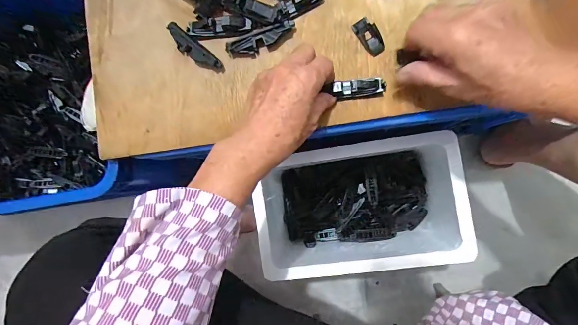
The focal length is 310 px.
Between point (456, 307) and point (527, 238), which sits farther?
point (527, 238)

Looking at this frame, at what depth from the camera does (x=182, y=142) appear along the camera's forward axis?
1.240 ft

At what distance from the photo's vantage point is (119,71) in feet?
1.251

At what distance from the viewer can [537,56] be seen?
0.232m

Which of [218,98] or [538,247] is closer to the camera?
[218,98]

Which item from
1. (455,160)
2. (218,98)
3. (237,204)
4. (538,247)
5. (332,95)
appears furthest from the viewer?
(538,247)

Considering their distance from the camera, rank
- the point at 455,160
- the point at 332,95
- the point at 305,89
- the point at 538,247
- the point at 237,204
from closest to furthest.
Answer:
1. the point at 237,204
2. the point at 305,89
3. the point at 332,95
4. the point at 455,160
5. the point at 538,247

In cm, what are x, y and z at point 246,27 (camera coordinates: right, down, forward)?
(-4.9, -15.7, 35.7)

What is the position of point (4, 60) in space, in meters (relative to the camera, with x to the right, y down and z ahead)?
(-0.540, -0.194, 0.584)

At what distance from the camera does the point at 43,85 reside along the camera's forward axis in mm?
602

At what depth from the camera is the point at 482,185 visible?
1.971ft

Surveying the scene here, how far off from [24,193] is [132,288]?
2.005 ft

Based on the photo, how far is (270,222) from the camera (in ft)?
1.575

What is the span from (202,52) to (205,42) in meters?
0.025

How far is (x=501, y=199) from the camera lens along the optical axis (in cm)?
60.1

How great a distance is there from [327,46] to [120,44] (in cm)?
25.4

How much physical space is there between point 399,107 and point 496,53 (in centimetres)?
11.2

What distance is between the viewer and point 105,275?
0.735 feet

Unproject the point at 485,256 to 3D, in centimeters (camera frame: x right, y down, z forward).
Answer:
(38.0, 18.2, 59.3)

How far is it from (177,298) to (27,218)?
0.876 metres

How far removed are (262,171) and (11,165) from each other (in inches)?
26.14

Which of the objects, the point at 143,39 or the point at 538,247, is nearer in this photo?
the point at 143,39

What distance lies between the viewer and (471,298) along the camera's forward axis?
1.172 ft
